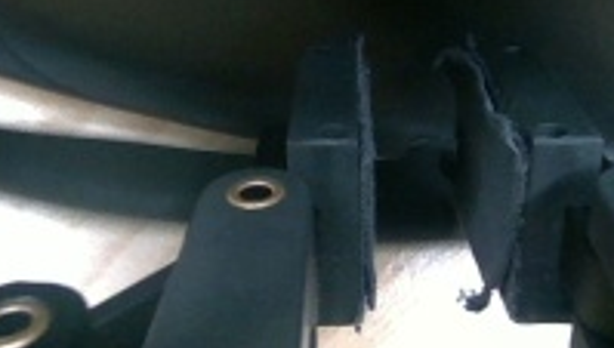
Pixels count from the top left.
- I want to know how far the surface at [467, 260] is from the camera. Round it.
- approx. 14 cm
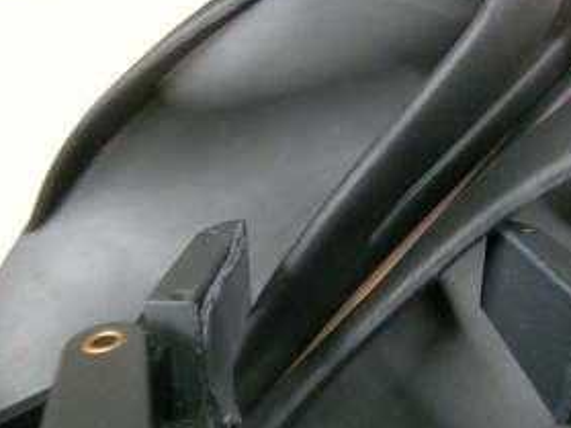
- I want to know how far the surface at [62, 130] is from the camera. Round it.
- approx. 20 cm
